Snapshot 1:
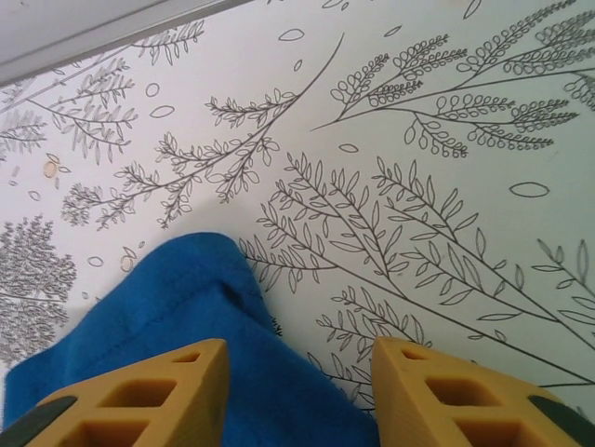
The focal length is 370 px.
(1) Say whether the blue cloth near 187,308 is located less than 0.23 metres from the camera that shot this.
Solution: Yes.
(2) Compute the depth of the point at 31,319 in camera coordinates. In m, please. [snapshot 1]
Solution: Approximately 0.153 metres.
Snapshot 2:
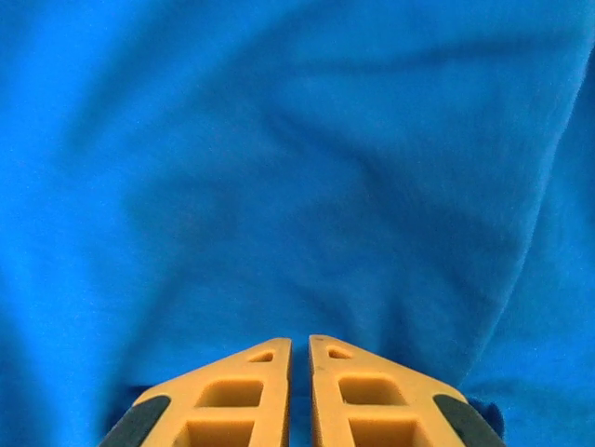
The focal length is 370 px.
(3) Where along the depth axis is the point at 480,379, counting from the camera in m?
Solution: Approximately 0.108 metres.
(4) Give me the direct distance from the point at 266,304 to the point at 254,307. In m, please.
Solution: Approximately 0.004 metres.
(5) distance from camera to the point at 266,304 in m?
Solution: Approximately 0.108 metres.
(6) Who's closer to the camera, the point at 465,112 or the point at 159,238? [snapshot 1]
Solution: The point at 465,112.
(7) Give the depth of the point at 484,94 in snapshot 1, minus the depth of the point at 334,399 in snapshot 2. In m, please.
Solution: 0.031 metres.
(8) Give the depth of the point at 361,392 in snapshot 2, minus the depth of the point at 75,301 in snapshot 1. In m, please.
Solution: -0.070 metres.
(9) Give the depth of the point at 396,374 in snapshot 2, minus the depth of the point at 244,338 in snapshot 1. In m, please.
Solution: -0.029 metres.
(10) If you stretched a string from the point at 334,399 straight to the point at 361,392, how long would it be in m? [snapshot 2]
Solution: Approximately 0.012 metres.
